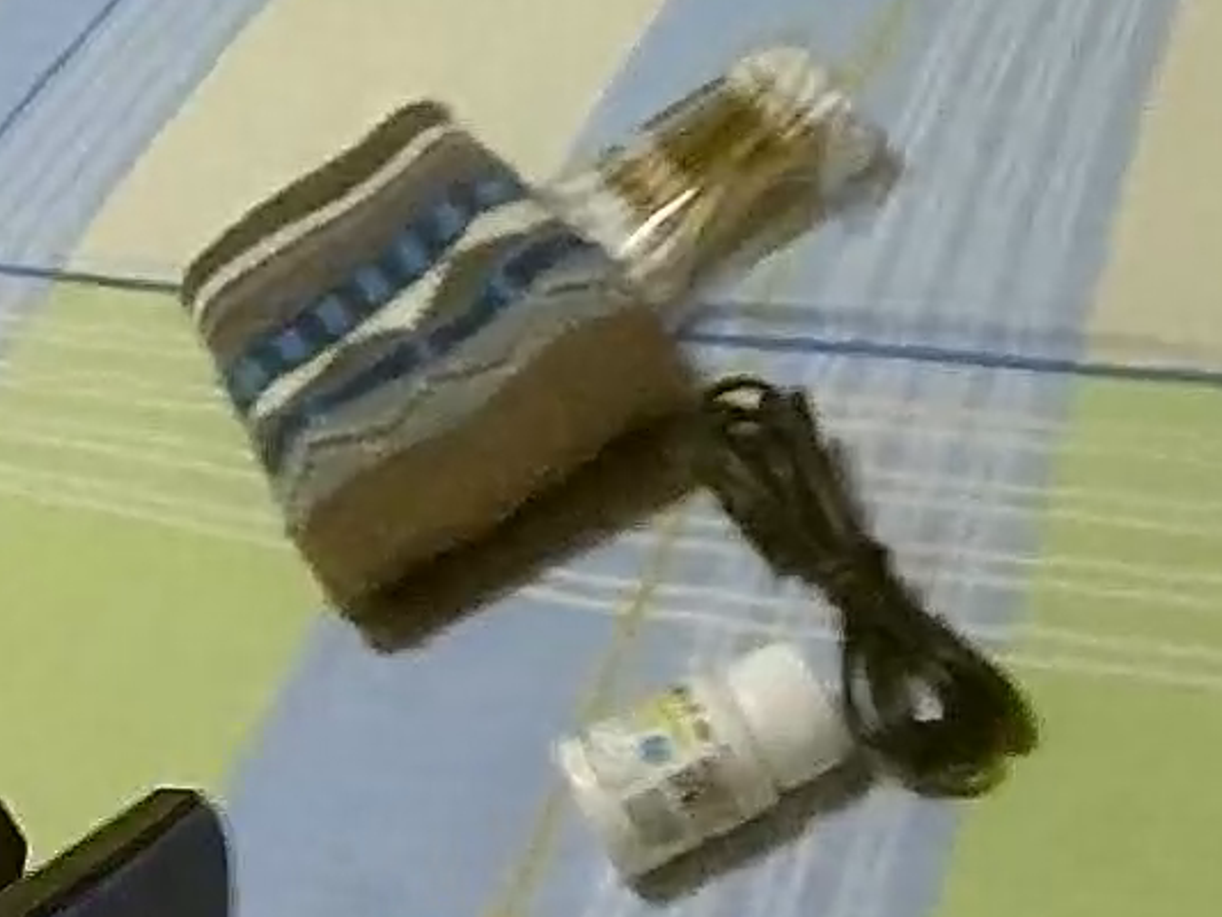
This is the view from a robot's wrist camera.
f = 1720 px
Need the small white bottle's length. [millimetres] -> About 48 mm
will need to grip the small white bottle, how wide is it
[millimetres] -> About 27 mm
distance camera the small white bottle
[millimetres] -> About 289 mm
